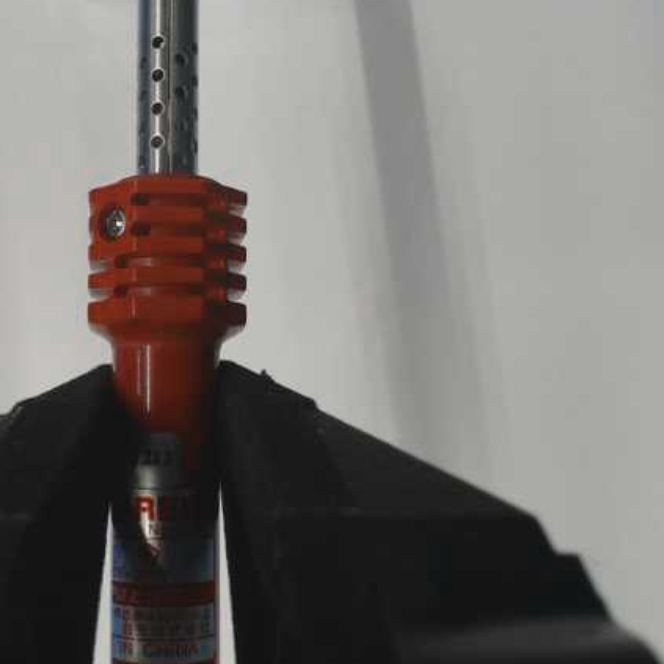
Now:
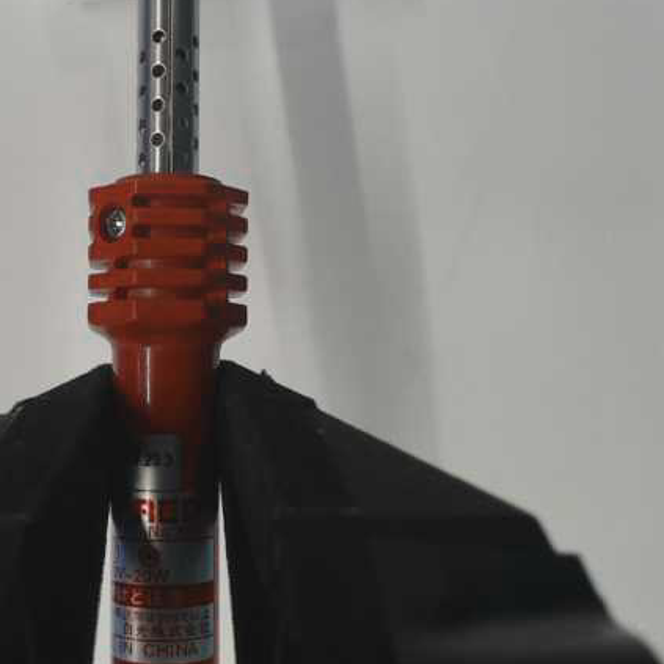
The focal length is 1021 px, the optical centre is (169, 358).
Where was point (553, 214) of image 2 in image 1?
[506, 175]
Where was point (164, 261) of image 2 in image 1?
moved
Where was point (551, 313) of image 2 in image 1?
[509, 262]
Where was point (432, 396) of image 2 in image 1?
[407, 338]
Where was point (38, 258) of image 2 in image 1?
[59, 216]
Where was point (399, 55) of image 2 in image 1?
[368, 40]
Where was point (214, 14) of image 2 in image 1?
[210, 6]
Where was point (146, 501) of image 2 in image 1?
moved
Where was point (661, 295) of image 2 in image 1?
[604, 246]
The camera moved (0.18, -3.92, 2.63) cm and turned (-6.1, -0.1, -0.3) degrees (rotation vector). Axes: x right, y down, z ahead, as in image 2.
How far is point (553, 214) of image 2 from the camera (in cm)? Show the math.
Same point in image 1: (506, 175)
Lens distortion: small
Corrected for the turn = (506, 175) rotated by (6.1, 0.1, 0.3) degrees = (518, 62)
Shift in y = 62 - 214 = -152 px
Pixels from centre = 62 - 358 = -296 px
Depth = (focal length · move down - pixels from centre · move ahead) / shift = (1021 · (-3.92) - (-296) · 2.63) / (-152) = (-4002.32 - (-778.48)) / (-152) = -3223.84 / (-152) = 21.2 cm
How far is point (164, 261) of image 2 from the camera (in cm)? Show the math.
Same point in image 1: it moved, so can't triangulate
Depth ≈ 14.9 cm
